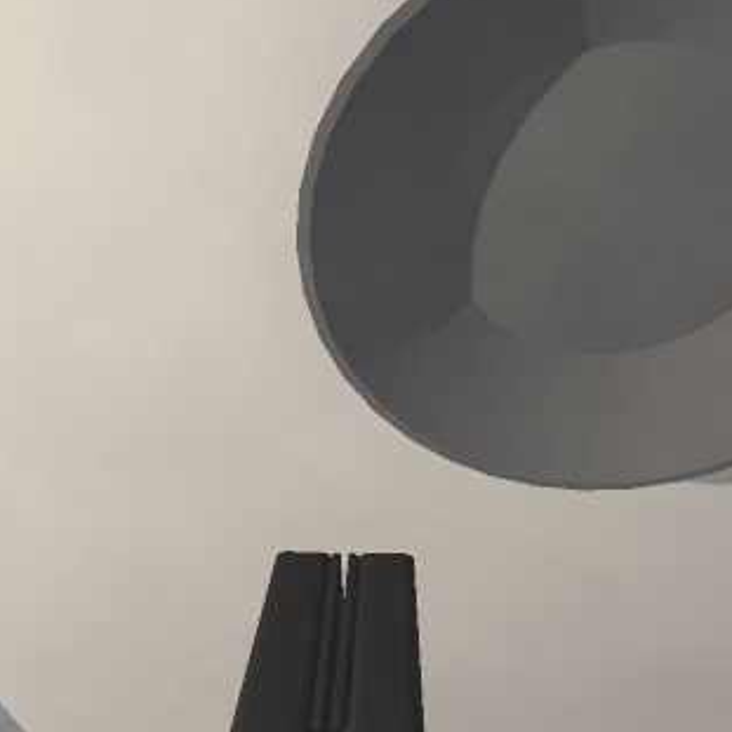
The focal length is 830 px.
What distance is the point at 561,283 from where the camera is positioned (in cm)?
21.7

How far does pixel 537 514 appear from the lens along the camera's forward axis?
0.924 ft

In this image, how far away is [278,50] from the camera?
0.608 feet

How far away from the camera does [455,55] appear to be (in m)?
0.17

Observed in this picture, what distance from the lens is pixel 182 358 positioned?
24.6 centimetres

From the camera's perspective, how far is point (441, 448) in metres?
0.23

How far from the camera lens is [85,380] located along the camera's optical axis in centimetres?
25.3

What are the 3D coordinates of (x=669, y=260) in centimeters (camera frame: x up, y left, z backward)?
(2.8, -8.0, -21.0)

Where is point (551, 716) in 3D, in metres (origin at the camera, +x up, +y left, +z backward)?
(-0.150, -0.081, -0.364)

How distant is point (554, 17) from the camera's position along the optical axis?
0.548 feet

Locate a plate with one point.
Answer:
(648, 187)
